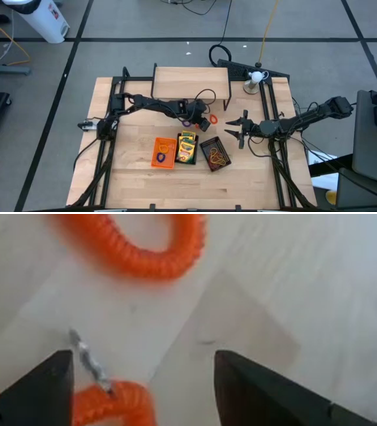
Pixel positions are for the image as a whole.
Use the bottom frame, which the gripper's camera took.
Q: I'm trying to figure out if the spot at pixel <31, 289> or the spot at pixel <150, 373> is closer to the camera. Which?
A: The spot at pixel <31, 289>.
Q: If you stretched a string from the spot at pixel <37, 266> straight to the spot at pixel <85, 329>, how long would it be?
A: Approximately 24 mm.
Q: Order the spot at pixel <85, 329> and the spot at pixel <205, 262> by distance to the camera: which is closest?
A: The spot at pixel <85, 329>.
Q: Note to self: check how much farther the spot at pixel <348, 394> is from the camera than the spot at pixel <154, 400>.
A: Approximately 54 mm.
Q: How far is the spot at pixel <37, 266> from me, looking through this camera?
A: Approximately 121 mm.
